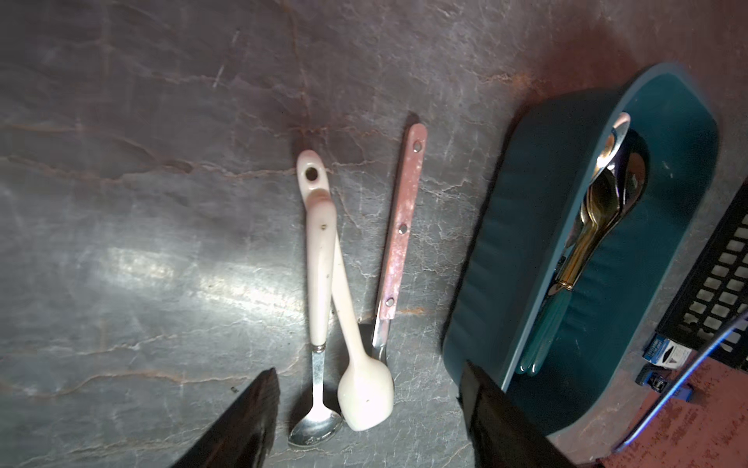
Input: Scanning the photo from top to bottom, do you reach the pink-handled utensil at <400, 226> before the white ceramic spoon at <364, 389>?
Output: Yes.
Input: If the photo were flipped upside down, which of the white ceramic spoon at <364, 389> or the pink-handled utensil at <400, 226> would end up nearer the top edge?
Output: The white ceramic spoon.
